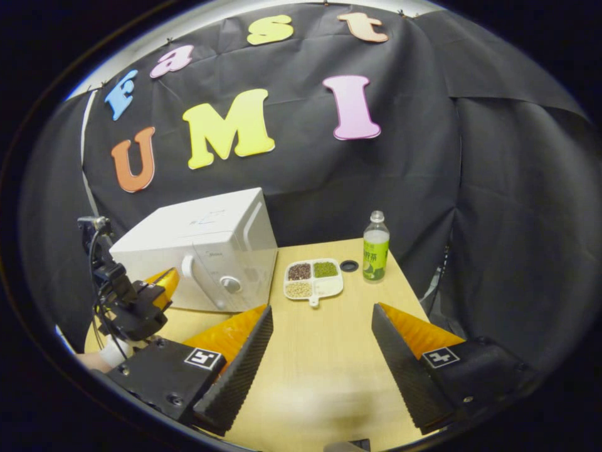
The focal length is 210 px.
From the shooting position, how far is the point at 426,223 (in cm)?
73.4

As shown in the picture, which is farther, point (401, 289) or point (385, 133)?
point (385, 133)

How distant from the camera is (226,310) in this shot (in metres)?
0.423

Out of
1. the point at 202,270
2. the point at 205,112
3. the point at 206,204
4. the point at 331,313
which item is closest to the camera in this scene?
the point at 202,270

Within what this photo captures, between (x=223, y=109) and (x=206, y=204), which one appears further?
(x=223, y=109)

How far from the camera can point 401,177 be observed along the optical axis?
2.210ft

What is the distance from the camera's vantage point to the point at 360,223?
769 mm

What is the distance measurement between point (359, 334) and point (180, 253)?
0.404 m

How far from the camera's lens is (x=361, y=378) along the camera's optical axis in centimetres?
23.8

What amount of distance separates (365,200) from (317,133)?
13.18 inches

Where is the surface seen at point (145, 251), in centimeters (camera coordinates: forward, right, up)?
(33.8, -34.7, -6.0)

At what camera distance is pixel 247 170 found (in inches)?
27.86

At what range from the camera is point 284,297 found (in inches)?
19.24

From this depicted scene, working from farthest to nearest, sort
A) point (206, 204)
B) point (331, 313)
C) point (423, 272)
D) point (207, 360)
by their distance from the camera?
point (423, 272) → point (206, 204) → point (331, 313) → point (207, 360)

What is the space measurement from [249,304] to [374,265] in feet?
1.031

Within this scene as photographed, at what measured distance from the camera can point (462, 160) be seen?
1.827 ft

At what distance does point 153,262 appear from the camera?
0.351 metres

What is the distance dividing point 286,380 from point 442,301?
3.247 feet

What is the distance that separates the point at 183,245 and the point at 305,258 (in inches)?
15.87

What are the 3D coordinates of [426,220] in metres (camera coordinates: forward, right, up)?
(0.728, 0.527, 0.029)

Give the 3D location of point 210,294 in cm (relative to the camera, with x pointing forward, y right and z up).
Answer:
(38.9, -20.5, -17.0)

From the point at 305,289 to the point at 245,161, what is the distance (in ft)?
1.798

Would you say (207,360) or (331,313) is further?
(331,313)
